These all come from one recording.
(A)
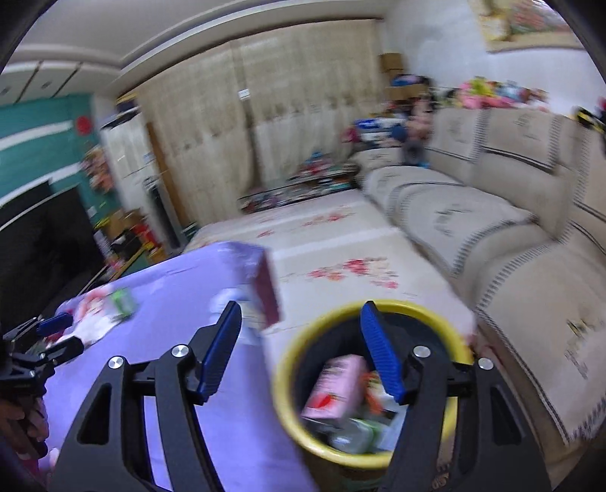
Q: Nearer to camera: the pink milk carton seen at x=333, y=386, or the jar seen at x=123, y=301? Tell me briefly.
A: The nearer one is the pink milk carton.
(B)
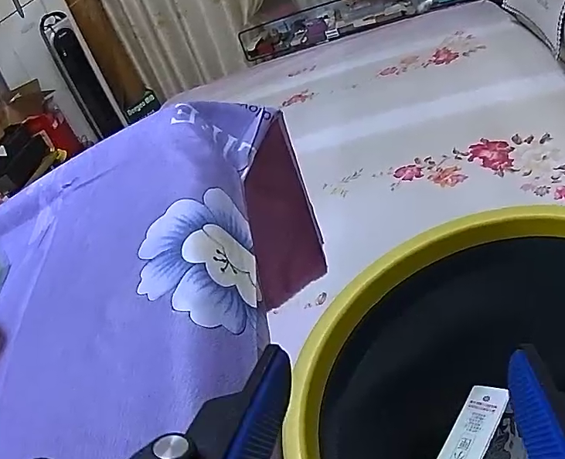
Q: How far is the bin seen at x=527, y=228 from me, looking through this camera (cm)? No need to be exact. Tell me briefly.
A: Looks like 25 centimetres.
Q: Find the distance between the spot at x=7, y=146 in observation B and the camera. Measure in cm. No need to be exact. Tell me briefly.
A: Around 198 centimetres.
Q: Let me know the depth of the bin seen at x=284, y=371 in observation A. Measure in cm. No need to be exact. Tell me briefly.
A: Roughly 26 centimetres.
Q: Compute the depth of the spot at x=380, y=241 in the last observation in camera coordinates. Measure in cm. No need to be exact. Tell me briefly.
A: That's 101 centimetres.
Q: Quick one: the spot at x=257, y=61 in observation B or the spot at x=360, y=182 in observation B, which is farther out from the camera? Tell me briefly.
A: I think the spot at x=257, y=61 in observation B.
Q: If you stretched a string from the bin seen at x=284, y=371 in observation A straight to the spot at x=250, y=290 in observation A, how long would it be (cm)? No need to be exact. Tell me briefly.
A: The distance is about 16 centimetres.
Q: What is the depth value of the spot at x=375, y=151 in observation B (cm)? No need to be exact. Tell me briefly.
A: I'd say 129 centimetres.
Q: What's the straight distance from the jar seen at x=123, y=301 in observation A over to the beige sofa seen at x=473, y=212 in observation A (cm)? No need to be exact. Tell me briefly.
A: Roughly 121 centimetres.
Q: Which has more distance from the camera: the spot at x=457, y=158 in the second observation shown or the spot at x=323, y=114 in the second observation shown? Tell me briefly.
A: The spot at x=323, y=114 in the second observation shown, by depth.
